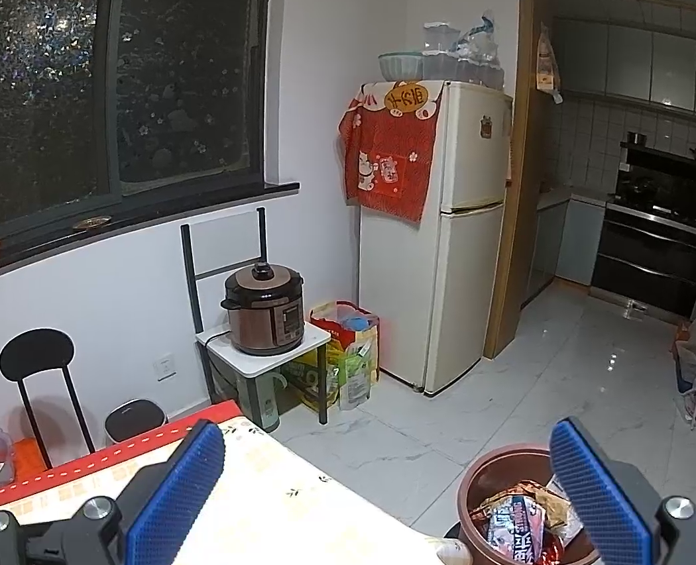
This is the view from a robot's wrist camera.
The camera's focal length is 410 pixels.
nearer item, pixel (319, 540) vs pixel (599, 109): pixel (319, 540)
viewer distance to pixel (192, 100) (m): 1.41
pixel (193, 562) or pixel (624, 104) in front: pixel (193, 562)
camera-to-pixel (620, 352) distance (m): 2.12
